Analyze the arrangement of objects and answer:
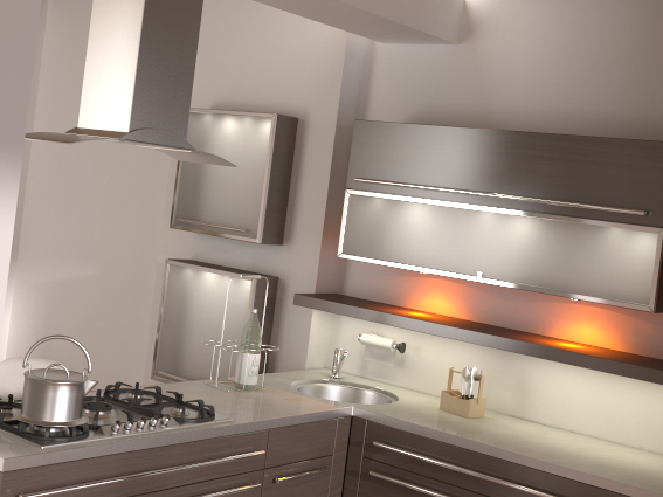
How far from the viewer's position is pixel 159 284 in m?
5.36

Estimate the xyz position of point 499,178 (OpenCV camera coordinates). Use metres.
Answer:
(0.65, -0.27, 3.99)

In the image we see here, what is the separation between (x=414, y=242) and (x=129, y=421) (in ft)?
4.89

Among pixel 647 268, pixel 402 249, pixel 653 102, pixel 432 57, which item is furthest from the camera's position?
pixel 432 57

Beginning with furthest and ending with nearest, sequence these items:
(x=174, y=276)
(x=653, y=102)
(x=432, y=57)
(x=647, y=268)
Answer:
(x=174, y=276) > (x=432, y=57) > (x=653, y=102) > (x=647, y=268)

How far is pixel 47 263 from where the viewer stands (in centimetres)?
616

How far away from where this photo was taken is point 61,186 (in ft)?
20.1

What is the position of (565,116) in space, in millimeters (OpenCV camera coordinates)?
(945, -534, 4170)

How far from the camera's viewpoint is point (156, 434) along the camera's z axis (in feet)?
10.8

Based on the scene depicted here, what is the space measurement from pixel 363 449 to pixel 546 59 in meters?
1.74

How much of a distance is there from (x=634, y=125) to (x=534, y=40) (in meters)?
0.57

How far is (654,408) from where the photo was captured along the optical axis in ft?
12.9

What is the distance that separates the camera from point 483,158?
159 inches

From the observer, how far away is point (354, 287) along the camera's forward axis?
478cm

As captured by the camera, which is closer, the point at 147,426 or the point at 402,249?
the point at 147,426

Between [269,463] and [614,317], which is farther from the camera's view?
[614,317]

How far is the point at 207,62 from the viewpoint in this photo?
5.20 metres

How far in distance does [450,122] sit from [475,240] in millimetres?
681

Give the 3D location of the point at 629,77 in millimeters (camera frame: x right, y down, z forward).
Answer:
(1160, -665, 4010)

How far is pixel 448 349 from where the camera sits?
447cm

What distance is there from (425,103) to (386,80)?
0.24m

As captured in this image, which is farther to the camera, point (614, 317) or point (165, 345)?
point (165, 345)

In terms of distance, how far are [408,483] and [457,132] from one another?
137 centimetres
